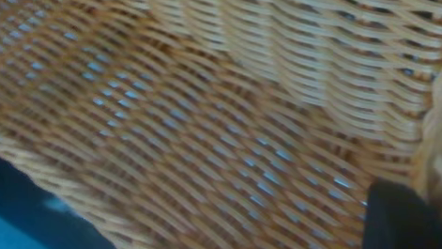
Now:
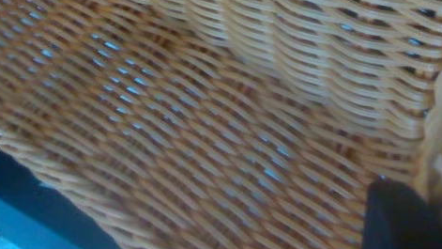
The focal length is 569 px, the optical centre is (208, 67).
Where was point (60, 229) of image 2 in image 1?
[48, 243]
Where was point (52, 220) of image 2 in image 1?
[40, 234]
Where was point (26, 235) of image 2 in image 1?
out of view
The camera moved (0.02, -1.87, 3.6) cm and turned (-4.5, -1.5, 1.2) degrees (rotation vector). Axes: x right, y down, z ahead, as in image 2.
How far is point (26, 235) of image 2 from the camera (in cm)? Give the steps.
Same point in image 1: out of view, so can't triangulate
Depth by eye: about 47.4 cm
